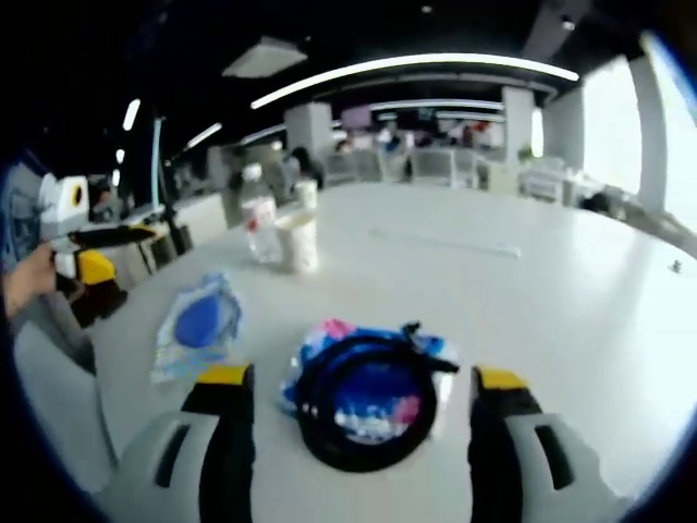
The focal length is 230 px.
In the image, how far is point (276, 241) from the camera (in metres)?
0.40

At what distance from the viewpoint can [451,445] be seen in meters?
0.12

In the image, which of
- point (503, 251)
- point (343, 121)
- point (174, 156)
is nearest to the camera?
point (503, 251)

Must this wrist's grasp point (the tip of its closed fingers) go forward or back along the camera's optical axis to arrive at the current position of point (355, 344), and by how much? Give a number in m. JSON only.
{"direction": "forward", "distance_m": 0.060}

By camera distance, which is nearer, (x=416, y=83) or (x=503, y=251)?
(x=503, y=251)

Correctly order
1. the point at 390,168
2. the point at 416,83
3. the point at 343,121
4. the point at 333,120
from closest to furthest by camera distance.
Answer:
the point at 390,168 → the point at 343,121 → the point at 416,83 → the point at 333,120

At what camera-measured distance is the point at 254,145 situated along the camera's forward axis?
4.74 m

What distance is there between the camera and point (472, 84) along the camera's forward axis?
352.1 centimetres

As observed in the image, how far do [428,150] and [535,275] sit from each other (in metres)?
2.06

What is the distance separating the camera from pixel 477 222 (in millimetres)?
499

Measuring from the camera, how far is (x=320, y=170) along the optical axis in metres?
2.91

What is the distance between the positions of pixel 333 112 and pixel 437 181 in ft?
13.41

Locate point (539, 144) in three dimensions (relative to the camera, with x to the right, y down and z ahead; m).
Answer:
(3.960, -2.692, 3.379)

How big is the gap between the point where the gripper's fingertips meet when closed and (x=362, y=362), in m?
0.05

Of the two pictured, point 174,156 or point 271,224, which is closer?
point 271,224

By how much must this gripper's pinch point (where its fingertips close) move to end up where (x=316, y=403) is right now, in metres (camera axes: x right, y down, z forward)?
(-0.043, 0.046, 0.021)

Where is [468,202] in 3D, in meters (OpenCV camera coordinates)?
(0.347, -0.205, 0.656)

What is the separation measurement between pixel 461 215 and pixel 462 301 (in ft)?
1.18

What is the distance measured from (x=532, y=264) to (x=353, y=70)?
13.743 feet

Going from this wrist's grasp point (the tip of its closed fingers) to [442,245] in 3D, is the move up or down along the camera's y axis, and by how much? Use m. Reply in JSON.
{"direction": "up", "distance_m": 0.094}

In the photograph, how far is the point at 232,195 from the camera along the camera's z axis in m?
4.69

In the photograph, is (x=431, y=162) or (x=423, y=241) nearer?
(x=423, y=241)

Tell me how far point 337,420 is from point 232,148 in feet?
20.08

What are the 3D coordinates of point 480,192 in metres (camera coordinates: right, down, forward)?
(0.471, -0.289, 0.777)

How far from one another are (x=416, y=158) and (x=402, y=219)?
187.1cm

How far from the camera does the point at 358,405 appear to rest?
156 mm

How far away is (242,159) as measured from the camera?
15.632 ft
